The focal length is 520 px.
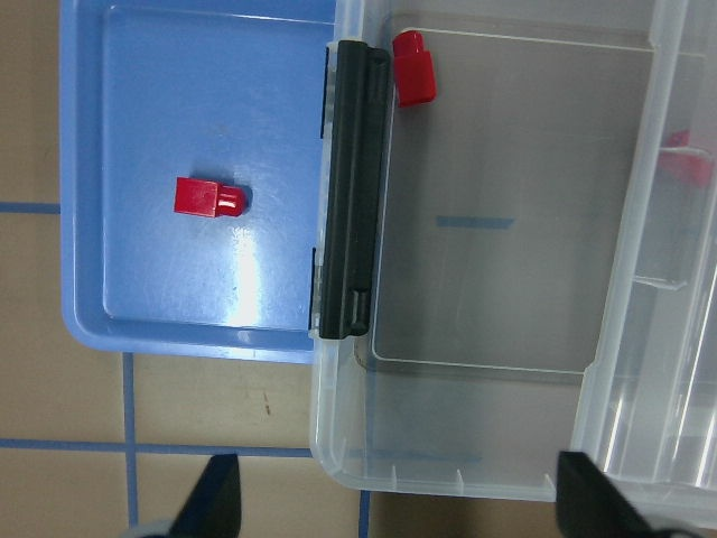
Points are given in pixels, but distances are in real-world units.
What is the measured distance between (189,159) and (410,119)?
0.207 metres

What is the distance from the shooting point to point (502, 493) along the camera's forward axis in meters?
0.345

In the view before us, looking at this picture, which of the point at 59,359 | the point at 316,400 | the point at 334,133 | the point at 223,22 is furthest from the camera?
the point at 59,359

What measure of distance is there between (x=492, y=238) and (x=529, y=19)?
19.8 centimetres

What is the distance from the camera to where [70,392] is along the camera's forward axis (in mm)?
512

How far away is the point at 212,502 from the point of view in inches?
4.63

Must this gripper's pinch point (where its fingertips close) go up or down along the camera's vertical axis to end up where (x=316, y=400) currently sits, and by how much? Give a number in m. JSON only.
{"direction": "down", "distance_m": 0.028}

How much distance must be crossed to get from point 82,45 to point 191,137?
115mm

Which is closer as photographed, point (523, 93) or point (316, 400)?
point (316, 400)

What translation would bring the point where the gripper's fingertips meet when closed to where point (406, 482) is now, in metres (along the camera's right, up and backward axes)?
(0.017, -0.083, -0.183)

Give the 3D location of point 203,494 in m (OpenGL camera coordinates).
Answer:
(-0.037, -0.053, -0.120)

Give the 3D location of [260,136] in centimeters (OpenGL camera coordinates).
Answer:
(-9.5, 12.2, -47.7)

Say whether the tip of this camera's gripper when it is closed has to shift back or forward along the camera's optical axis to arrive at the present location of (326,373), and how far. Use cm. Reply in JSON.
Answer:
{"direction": "forward", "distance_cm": 17.2}

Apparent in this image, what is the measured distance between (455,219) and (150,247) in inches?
11.39

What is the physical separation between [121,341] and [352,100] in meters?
0.326

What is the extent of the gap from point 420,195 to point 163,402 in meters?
0.324

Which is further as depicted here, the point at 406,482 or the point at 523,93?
the point at 523,93

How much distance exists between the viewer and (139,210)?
1.593 feet

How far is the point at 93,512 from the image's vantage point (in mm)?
532

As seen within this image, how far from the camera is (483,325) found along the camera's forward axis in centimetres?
50.3

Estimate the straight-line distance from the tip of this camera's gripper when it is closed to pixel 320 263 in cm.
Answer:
18.1

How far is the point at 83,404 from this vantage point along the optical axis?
51.4cm

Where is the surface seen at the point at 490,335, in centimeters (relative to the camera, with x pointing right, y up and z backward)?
(12.4, -6.6, -50.5)

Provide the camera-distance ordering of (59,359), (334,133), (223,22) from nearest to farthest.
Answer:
(334,133)
(223,22)
(59,359)

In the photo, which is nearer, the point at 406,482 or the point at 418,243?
the point at 406,482

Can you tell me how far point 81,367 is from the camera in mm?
508

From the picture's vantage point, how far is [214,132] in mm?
475
